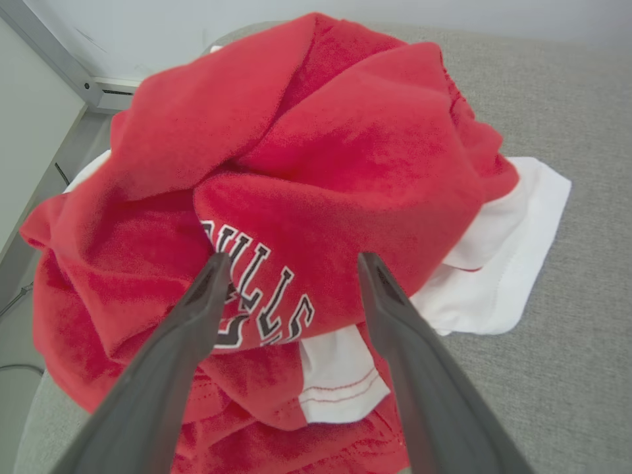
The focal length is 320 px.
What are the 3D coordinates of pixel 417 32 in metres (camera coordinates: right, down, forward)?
(0.073, -0.148, 0.231)

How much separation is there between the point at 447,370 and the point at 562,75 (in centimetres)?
21.7

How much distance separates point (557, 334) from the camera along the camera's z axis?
0.480 ft

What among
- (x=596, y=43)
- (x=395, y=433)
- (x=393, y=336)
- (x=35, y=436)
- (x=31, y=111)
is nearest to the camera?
(x=393, y=336)

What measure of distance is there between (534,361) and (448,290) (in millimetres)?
49

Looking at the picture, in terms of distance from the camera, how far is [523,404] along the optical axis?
5.55 inches

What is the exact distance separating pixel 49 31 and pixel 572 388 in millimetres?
808

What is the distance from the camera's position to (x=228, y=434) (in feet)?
0.424

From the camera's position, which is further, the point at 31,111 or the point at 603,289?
the point at 31,111

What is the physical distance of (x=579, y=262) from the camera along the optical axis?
0.154 meters

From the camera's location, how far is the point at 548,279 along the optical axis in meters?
0.154

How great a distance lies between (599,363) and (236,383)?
0.150 meters

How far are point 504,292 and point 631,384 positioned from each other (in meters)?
0.064

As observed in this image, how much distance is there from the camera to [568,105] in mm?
187

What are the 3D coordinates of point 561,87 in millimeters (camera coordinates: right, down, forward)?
(144, -88, 193)

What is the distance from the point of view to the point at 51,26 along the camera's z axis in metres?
0.496

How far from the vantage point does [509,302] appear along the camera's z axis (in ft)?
0.456

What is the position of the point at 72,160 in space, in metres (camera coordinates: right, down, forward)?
(-0.501, -0.156, 0.610)

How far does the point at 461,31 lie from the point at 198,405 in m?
0.275

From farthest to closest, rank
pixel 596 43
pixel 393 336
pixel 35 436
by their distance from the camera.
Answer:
pixel 596 43 > pixel 35 436 > pixel 393 336

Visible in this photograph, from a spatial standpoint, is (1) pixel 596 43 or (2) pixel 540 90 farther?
(1) pixel 596 43

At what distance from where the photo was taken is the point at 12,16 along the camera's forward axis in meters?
0.440
